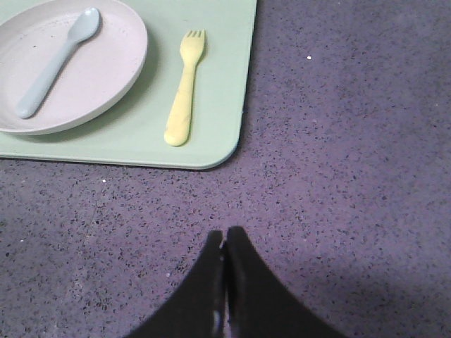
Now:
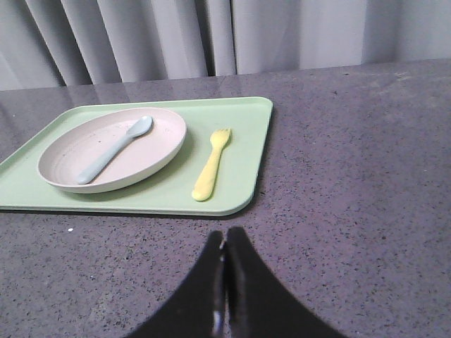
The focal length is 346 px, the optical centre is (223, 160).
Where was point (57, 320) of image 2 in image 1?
[30, 302]
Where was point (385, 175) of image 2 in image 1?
[390, 110]
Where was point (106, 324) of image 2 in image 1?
[85, 305]
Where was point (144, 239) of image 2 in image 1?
[114, 196]
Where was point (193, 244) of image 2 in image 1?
[172, 204]
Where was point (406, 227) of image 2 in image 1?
[409, 184]
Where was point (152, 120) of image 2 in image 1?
[99, 16]
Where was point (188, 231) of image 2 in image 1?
[164, 186]
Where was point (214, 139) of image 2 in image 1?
[185, 50]
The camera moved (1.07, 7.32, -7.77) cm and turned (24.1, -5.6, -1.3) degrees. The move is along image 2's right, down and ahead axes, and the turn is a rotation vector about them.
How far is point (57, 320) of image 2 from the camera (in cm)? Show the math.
Same point in image 1: (30, 302)
Lens distortion: small
Without the rotation = (30, 302) rotated by (-24.1, 5.6, 1.3) degrees = (14, 500)
Disparity in y = 500 - 320 = 180 px
Pixels from centre = 500 - 160 = 340 px
Depth = (focal length · move down - pixels from centre · move ahead) / disparity = (346 · 7.32 - 340 · (-7.77)) / 180 = (2532.72 - (-2641.8)) / 180 = 5174.52 / 180 = 28.7 cm
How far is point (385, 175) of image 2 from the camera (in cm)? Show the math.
Same point in image 1: (390, 110)
Lens distortion: small
Without the rotation = (390, 110) rotated by (-24.1, 5.6, 1.3) degrees = (440, 265)
Disparity in y = 265 - 175 = 90 px
Pixels from centre = 265 - 160 = 105 px
Depth = (focal length · move down - pixels from centre · move ahead) / disparity = (346 · 7.32 - 105 · (-7.77)) / 90 = (2532.72 - (-815.85)) / 90 = 3348.57 / 90 = 37.2 cm
